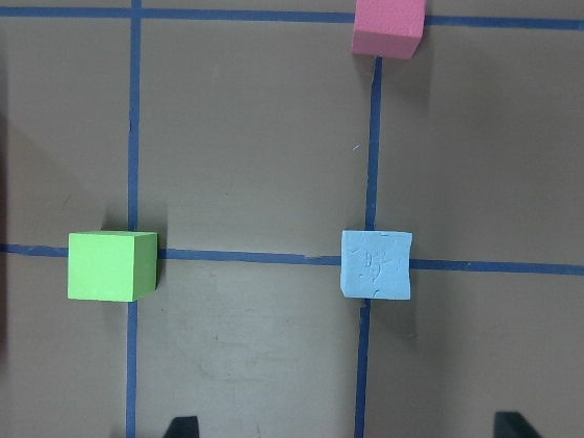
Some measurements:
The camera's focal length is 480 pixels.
Test: the block at pixel (111, 262) width greater than 0.03 m?
A. Yes B. No
-> A
Depth estimate for the block at pixel (111, 262), please.
A. 0.113 m B. 0.857 m C. 0.222 m D. 0.436 m
-> D
